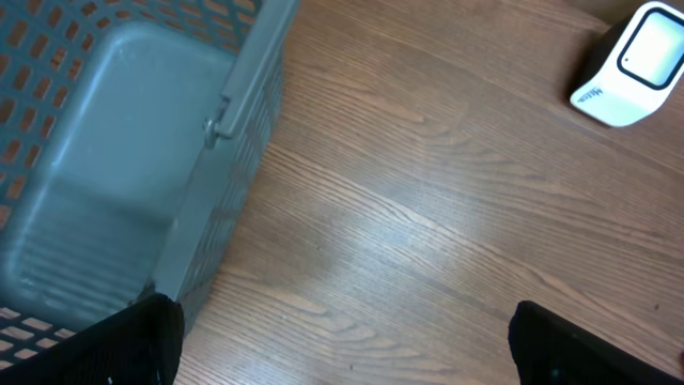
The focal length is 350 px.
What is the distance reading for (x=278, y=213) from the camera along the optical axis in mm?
445

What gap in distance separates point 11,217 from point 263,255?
28.9 centimetres

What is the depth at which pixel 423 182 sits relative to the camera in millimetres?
462

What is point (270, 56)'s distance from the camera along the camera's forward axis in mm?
203

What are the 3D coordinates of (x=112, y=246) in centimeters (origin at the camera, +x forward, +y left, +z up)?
(41.6, 28.0, -6.4)

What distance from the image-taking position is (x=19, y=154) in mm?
380

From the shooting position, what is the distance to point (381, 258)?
448 mm

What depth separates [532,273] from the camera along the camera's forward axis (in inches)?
18.13

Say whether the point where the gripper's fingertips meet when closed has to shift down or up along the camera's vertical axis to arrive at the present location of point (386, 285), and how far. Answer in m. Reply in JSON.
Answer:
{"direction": "down", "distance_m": 0.083}

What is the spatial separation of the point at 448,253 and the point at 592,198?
0.726 ft

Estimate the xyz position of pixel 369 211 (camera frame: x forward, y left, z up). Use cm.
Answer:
(45.3, -3.3, -2.3)

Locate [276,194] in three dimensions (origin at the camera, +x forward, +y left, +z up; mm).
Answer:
(447, 87, 0)

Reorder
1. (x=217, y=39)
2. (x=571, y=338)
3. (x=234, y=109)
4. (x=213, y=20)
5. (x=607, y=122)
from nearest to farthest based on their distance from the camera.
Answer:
(x=571, y=338) < (x=234, y=109) < (x=213, y=20) < (x=217, y=39) < (x=607, y=122)

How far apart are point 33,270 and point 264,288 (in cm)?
26.9

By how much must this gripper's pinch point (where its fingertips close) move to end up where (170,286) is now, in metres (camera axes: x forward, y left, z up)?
(0.109, 0.102, -0.021)

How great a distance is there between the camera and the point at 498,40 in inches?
19.28

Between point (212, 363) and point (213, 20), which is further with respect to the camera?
point (212, 363)

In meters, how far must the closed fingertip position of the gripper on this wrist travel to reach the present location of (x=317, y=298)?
0.358

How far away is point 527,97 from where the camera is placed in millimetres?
484

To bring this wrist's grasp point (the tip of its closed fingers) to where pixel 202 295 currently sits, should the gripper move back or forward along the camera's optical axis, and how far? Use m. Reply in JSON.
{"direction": "forward", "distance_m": 0.302}

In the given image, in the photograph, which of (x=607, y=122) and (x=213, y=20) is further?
(x=607, y=122)

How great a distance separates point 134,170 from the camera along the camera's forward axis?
0.428 m

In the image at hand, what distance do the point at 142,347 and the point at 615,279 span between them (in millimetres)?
574

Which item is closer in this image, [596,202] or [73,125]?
[73,125]

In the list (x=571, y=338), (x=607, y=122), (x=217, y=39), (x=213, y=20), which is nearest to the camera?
(x=571, y=338)

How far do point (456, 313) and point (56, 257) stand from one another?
498mm

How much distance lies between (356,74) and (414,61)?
0.272 ft
